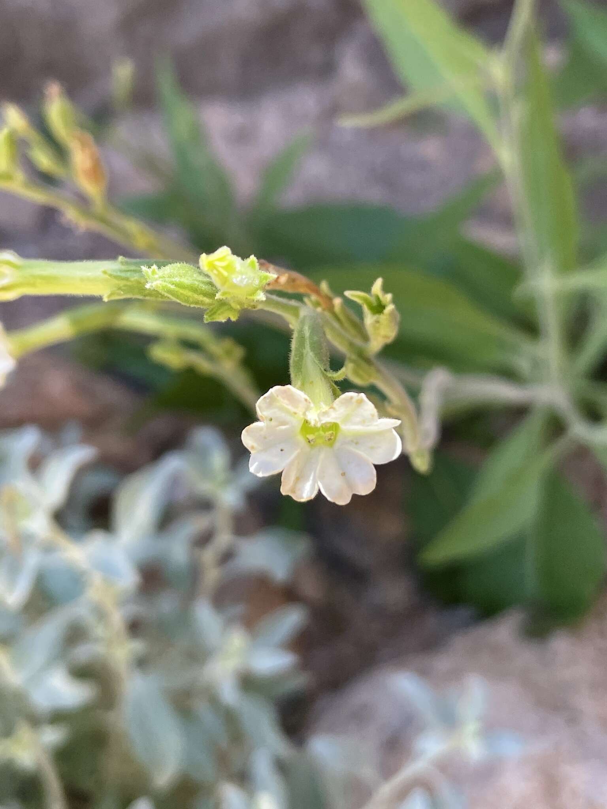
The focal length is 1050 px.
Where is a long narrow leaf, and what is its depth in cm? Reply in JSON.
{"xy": [195, 159], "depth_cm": 15.8}
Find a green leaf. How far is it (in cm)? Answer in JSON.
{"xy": [538, 160], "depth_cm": 12.0}
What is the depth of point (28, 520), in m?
0.104
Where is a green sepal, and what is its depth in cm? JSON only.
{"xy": [311, 360], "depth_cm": 6.8}
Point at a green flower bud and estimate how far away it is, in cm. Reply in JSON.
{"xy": [378, 315], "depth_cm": 7.3}
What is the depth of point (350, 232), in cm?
15.0
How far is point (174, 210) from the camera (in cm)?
16.1
